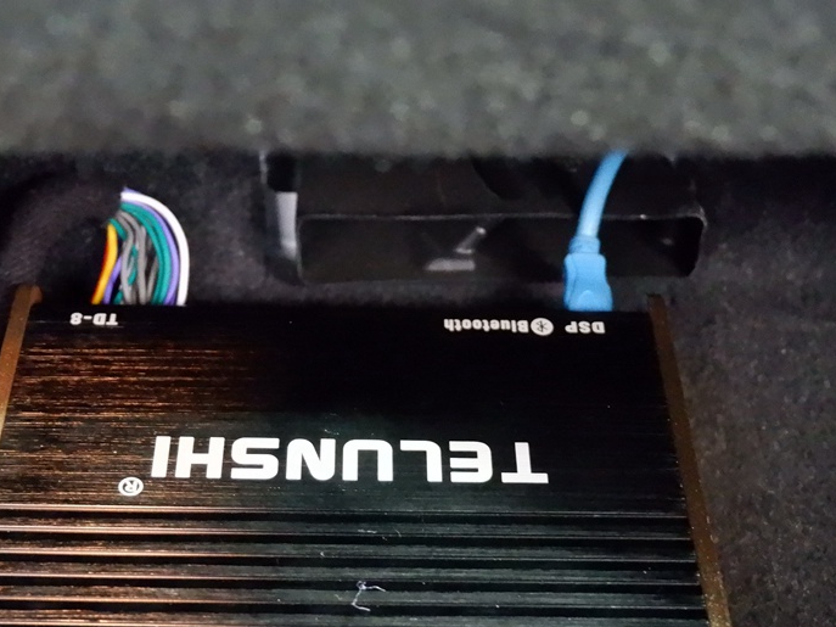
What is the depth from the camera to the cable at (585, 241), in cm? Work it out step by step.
Edges: (608, 153), (596, 311)
True size parallel to the image plane ≈ 4.8 cm
Apparent size = √((608 - 596)² + (311 - 153)²) = 158 px
Focal length ≈ 1420 px
Distance = focal length · true size / apparent size = 1420 · 4.8 / 158 = 43.1 cm
